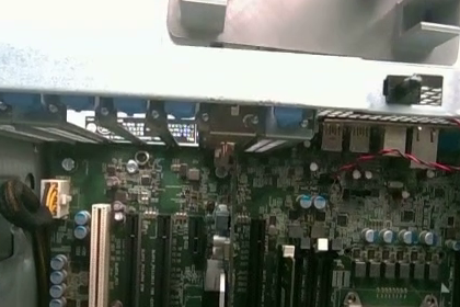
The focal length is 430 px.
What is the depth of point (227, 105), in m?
0.175
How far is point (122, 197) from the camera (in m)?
0.283
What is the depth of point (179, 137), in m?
0.270
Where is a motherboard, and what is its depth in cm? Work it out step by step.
Position in the image: (323, 247)
Edge pixels: (51, 261), (455, 260)
Apparent size = √((455 - 51)² + (261 - 260)²) = 404 px
Real size ≈ 27.3 cm
Distance = focal length × real size / apparent size = 430 × 27.3 / 404 = 29.1 cm
